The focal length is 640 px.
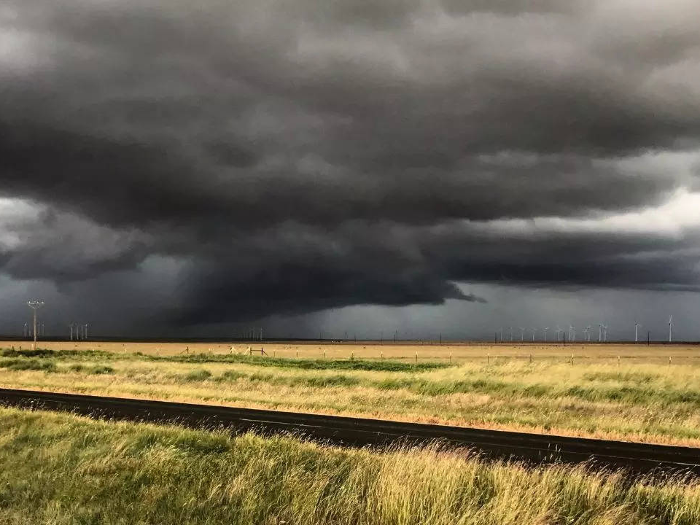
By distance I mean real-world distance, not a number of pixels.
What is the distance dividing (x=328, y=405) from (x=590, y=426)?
1210 centimetres

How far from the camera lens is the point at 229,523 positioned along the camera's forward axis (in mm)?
9611

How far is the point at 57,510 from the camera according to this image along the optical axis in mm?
10334

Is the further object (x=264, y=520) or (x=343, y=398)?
(x=343, y=398)

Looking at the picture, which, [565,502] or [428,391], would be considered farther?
[428,391]

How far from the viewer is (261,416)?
25.4 m

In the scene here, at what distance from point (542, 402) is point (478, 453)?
59.0ft

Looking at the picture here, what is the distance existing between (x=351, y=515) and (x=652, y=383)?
1355 inches

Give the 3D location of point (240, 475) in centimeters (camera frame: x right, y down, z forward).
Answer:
(-202, 393, 1171)

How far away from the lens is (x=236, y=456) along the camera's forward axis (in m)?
13.5

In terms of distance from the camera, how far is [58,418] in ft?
65.8

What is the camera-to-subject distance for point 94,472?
13.0 metres

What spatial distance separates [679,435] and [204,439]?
1759cm

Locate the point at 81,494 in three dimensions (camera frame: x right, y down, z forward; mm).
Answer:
(-4836, 4183, 11427)

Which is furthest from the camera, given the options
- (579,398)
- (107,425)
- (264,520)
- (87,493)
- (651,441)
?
(579,398)

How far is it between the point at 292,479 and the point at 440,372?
121 ft

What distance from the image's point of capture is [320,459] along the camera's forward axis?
13305mm

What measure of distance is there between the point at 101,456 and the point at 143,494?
3.49 meters

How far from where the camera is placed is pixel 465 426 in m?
24.5

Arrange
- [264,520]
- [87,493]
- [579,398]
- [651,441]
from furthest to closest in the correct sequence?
[579,398]
[651,441]
[87,493]
[264,520]

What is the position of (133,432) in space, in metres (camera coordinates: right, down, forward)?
(-5.81, 4.55, 17.03)

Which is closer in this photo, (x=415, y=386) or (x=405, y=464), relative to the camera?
(x=405, y=464)

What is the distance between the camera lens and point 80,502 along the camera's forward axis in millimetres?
10937
